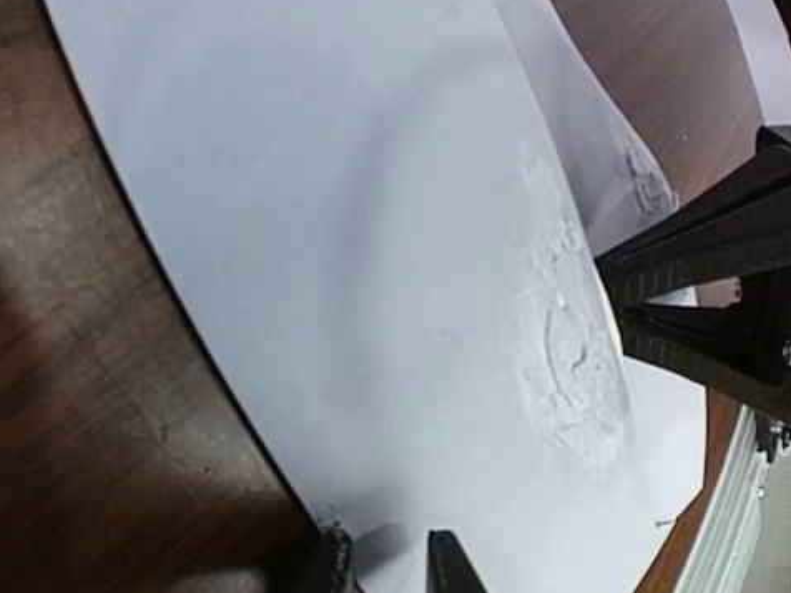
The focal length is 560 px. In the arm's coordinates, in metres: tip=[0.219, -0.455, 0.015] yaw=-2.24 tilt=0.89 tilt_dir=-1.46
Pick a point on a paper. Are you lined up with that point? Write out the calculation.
Paper: at (324, 93)
Going straight down, the gripper lands at: (370, 546)
Offset right in the picture: about -0.014 m
Offset up in the picture: about 0.085 m
Picture right, in the arm's axes = (cos(yaw), sin(yaw)) = (cos(-2.24), sin(-2.24)) = (-0.620, -0.784)
Picture up, in the arm's axes = (-sin(yaw), cos(yaw)) = (0.784, -0.620)
Move = offset right * picture right + offset up * picture up = -0.014 * (-0.620, -0.784) + 0.085 * (0.784, -0.620) = (0.075, -0.042) m
New position = tip + move = (0.219, -0.455) + (0.075, -0.042) = (0.294, -0.497) m
Length of the move = sqrt(0.075^2 + (-0.042)^2) = 0.086 m
Lined up (within 0.02 m)? 0.086 >= 0.02, so no
